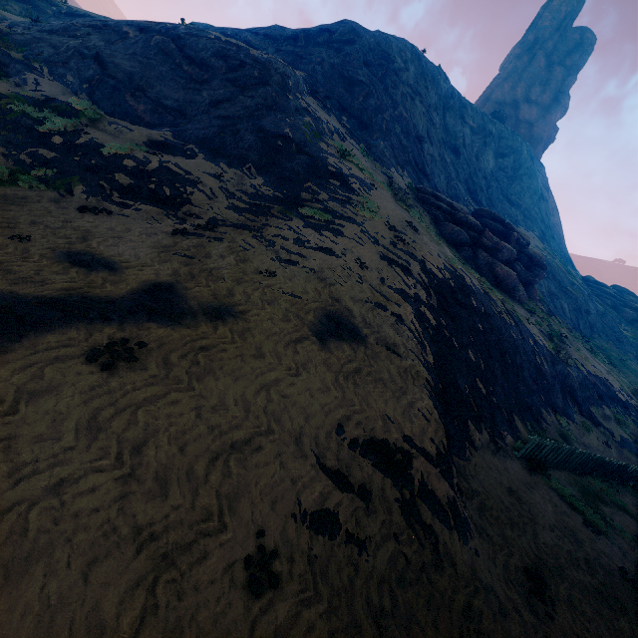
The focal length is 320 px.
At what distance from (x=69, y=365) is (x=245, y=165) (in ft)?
44.2

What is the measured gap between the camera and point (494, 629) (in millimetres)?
4809

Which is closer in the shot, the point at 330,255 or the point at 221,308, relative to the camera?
the point at 221,308

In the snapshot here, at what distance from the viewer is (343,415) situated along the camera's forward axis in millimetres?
5848

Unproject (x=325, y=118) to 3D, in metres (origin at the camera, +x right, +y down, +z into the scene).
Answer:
(0.45, -13.81, 21.94)

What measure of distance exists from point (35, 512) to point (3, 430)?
3.63 ft

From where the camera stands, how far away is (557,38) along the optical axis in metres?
63.8

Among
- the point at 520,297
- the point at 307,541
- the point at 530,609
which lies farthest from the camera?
the point at 520,297

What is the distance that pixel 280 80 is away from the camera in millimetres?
20531

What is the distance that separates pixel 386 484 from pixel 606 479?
13169mm

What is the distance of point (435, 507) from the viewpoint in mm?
5750

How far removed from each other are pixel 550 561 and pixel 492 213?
28.4 metres

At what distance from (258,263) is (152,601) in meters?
7.33

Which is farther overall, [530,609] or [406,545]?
[530,609]

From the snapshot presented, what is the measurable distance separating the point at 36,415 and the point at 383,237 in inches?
473

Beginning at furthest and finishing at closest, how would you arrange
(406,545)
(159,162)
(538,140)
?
(538,140) > (159,162) > (406,545)

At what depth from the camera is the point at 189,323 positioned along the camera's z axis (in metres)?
6.19

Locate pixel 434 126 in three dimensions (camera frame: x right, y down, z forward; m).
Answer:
(13.16, -22.05, 36.47)

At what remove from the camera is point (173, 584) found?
10.4 feet

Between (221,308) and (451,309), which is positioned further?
(451,309)

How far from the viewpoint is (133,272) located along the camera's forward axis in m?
7.05

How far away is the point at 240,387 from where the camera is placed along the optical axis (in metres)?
5.34

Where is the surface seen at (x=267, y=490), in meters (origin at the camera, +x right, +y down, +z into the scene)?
(-0.69, 2.31, 4.29)
